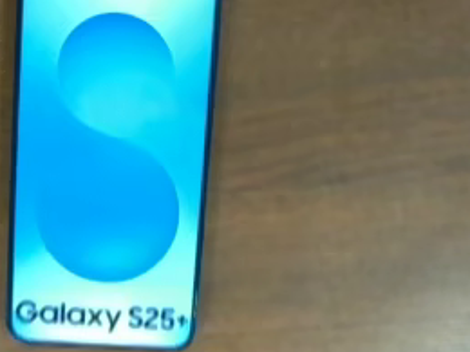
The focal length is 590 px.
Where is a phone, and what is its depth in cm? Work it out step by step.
Pixel: (118, 33)
Edges: (13, 135), (208, 144)
Apparent size = √((208 − 13)² + (144 − 135)²) = 195 px
True size ≈ 7.7 cm
Depth = focal length × true size / apparent size = 590 × 7.7 / 195 = 23.3 cm
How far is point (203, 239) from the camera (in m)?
0.246
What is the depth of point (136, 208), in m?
0.237
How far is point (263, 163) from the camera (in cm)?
24.4
